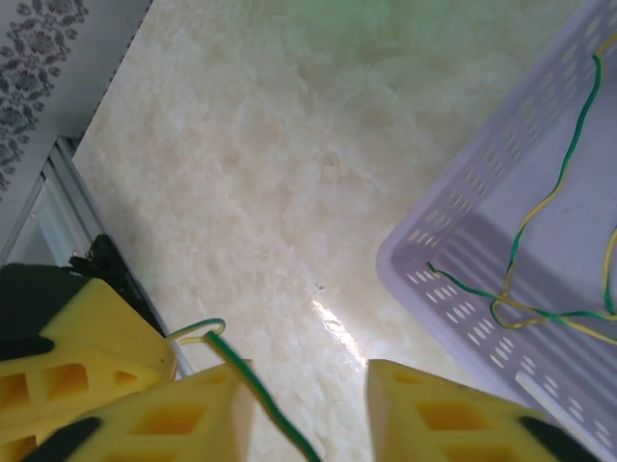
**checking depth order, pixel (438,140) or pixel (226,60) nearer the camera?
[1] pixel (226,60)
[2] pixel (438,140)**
[2]

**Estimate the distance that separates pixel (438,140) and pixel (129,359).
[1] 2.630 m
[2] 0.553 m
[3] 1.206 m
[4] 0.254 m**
[4]

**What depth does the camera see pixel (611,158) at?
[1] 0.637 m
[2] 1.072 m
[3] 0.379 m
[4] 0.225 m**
[4]

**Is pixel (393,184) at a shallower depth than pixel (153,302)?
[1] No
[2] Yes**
[2]

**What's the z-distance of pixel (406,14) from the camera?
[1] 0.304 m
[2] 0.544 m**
[1]

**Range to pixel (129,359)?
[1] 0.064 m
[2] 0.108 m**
[2]

